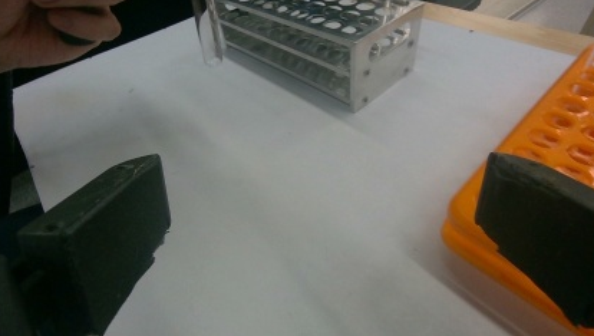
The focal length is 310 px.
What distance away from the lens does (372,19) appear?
11.23 inches

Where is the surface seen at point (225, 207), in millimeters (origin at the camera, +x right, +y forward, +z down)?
(-57, 251, 32)

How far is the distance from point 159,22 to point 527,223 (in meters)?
0.649

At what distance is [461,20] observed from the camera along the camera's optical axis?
18.16 inches

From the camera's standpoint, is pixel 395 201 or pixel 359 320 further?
pixel 395 201

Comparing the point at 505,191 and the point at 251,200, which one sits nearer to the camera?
the point at 505,191

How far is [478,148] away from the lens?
0.859 ft

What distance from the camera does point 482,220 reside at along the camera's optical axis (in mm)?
83

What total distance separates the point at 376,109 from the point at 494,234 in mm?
246

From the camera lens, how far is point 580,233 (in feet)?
0.196

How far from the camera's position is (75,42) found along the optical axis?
23.2cm

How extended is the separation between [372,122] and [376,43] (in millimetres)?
72

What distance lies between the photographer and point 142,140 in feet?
1.063

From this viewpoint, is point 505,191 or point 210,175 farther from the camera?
point 210,175

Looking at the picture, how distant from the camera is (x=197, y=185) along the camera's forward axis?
0.887 feet

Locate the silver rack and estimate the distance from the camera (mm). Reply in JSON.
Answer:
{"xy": [333, 38], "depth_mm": 275}

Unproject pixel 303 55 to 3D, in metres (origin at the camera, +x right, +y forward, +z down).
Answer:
(0.007, 0.323, -0.117)

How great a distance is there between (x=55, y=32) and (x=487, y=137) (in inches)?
13.83

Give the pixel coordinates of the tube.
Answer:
(210, 30)
